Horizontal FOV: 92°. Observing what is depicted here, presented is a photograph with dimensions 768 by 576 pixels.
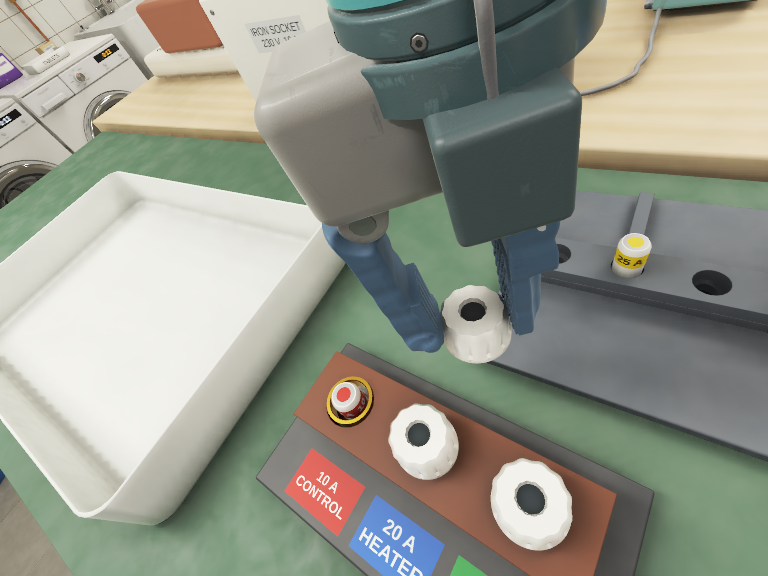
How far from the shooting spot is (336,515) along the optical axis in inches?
10.59

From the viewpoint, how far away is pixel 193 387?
0.397m

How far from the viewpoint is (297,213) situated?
44.0 cm

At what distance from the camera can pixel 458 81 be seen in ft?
0.262

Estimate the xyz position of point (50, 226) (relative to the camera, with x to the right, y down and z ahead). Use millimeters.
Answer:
(-531, -98, 592)

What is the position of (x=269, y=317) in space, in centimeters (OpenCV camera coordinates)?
(-11.1, 2.8, 35.9)

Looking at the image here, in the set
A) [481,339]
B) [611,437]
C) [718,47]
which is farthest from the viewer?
[718,47]

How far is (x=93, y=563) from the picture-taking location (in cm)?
32.0

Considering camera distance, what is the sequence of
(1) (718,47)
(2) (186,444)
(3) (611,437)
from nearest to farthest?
(3) (611,437) → (2) (186,444) → (1) (718,47)

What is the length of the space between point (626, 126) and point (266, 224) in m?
0.454

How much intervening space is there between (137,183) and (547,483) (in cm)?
72.5

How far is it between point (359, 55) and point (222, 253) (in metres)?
0.488

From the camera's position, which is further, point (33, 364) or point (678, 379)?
point (33, 364)

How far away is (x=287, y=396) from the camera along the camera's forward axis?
14.27 inches

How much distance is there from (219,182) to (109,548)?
0.533m

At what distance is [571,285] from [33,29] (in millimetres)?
3254

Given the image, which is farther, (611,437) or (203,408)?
(203,408)

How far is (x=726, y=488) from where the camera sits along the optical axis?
0.233 meters

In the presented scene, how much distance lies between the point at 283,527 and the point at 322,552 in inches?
1.53

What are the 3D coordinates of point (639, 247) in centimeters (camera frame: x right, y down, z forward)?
(19.3, -3.1, 28.0)

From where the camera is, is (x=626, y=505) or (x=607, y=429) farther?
(x=607, y=429)

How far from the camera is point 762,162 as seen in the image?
34.9cm

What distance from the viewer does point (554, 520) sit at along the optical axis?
17.8 cm
